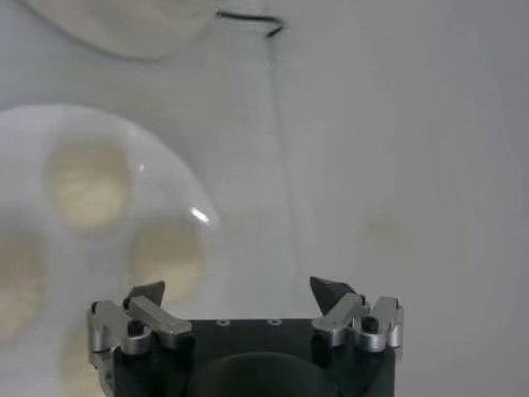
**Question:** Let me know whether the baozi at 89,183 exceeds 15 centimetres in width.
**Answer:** No

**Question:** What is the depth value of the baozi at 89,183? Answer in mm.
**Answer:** ~340 millimetres

